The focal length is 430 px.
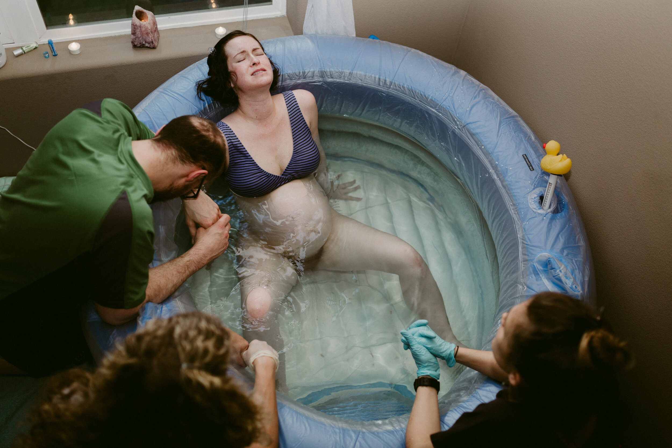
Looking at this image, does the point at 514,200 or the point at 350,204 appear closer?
the point at 514,200

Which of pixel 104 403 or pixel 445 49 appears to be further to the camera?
pixel 445 49

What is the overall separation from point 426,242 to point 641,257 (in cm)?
92

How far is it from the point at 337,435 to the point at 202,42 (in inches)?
87.0

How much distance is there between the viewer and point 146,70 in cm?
241

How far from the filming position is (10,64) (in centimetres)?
227

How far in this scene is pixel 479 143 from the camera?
1.92 m

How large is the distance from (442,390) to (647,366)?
758mm

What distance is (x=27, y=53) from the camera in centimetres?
234

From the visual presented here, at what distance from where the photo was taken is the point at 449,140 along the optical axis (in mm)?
2082

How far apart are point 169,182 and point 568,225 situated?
4.79ft

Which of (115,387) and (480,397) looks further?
(480,397)

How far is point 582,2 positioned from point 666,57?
0.52 m

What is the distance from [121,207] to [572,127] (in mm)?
1799

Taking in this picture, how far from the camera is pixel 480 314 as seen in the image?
193 centimetres

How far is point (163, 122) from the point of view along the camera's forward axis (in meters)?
1.86

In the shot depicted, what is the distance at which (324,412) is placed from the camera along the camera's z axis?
162 cm

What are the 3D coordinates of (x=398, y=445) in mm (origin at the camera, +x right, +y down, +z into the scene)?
(185, 656, 1272)

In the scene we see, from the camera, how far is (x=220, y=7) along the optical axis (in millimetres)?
2717

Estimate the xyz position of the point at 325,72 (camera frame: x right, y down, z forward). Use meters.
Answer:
(-0.05, -0.76, 2.15)

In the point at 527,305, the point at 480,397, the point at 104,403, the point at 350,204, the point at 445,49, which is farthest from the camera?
the point at 445,49

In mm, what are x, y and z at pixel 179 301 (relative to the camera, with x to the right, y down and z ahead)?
(-550, 274, 1516)

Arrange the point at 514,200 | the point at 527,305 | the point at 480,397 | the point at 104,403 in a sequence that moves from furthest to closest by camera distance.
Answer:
the point at 514,200
the point at 480,397
the point at 527,305
the point at 104,403
